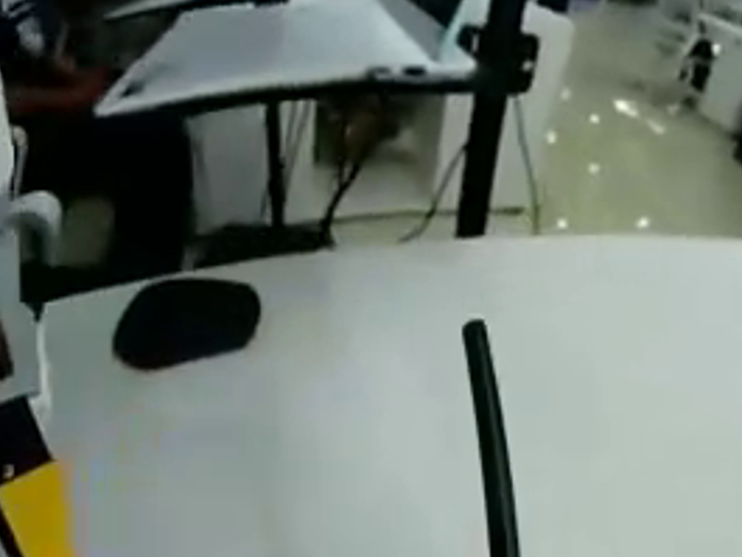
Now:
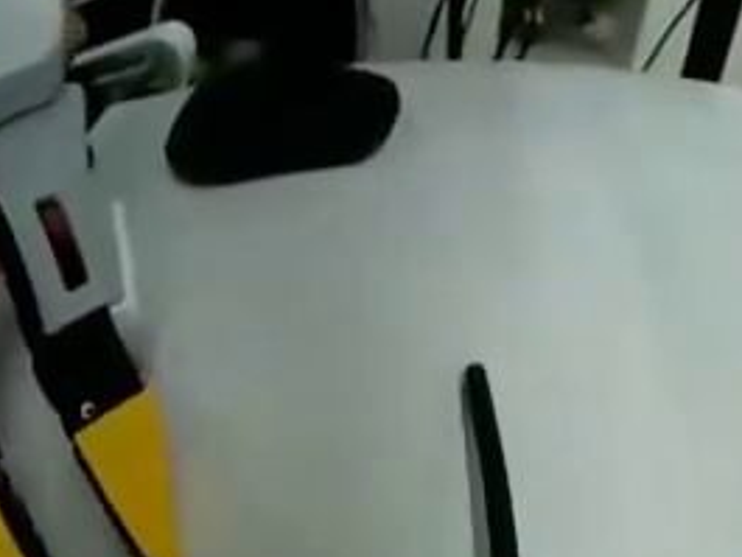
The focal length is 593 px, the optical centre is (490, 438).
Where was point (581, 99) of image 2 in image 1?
[372, 275]
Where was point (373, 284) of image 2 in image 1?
[262, 426]
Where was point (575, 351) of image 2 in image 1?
[380, 447]
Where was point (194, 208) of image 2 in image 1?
[138, 386]
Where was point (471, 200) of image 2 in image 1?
[310, 365]
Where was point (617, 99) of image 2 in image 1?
[397, 269]
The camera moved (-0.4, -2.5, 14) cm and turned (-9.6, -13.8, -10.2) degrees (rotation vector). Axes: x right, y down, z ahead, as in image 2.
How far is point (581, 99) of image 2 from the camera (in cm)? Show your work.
In image 1: (372, 275)
Lens distortion: too large to triangulate
Depth ≈ 25.3 cm
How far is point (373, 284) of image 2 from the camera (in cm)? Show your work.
In image 1: (262, 426)
Lens distortion: too large to triangulate
Depth ≈ 18.3 cm
